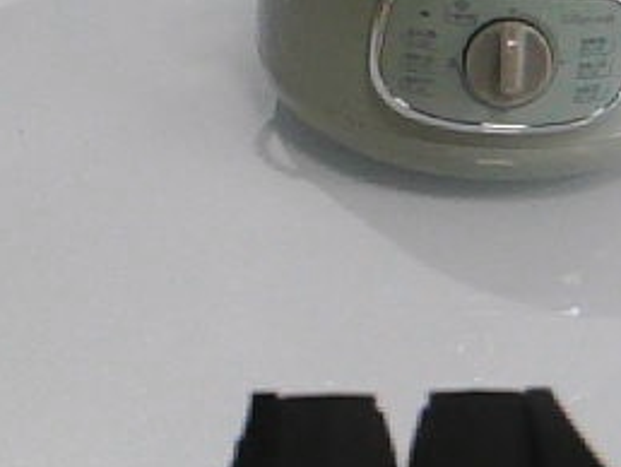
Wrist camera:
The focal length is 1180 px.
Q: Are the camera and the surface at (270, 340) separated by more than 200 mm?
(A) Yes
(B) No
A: A
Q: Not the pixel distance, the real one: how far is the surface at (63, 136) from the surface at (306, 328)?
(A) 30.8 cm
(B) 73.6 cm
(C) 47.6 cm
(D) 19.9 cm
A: D
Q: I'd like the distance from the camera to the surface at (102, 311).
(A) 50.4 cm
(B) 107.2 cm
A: A
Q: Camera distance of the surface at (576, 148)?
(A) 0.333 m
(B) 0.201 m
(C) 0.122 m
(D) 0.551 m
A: D
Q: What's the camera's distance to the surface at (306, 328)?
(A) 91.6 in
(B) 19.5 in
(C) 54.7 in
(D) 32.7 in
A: B
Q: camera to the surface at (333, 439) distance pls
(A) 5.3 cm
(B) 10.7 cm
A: B
